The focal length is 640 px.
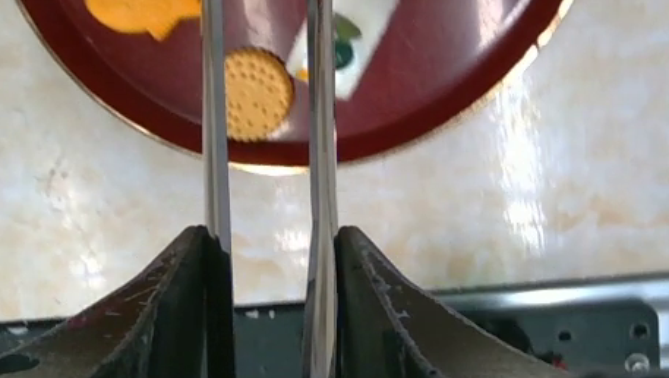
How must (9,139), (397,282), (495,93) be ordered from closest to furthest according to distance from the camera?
(397,282) < (495,93) < (9,139)

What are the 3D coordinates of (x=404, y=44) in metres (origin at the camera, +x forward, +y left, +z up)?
(0.329, -0.036, 0.075)

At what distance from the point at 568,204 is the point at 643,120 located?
5.8 cm

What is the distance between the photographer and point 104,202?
37.3cm

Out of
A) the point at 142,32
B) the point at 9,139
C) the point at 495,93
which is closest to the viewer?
the point at 495,93

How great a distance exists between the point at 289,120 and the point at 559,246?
6.57 inches

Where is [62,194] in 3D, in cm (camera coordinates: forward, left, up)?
(37.3, 16.5, -0.3)

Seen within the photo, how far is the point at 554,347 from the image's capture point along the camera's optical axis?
37.4cm

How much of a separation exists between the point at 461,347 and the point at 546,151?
0.287 meters

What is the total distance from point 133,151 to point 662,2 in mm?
292

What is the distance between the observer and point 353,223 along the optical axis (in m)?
0.367

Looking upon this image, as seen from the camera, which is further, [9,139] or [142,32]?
[9,139]

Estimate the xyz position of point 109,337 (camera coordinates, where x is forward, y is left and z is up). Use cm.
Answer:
(8.0, 2.9, -1.9)

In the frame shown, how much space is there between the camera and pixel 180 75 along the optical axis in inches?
13.34

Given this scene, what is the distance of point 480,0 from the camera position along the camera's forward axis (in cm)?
32.0

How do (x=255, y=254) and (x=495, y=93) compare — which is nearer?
(x=495, y=93)

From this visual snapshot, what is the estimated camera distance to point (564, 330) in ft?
1.223

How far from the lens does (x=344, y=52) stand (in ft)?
0.908

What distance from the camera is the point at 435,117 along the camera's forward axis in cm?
32.6

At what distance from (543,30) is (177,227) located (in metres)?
0.229

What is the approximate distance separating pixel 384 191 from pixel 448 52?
0.085m

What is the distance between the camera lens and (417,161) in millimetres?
354
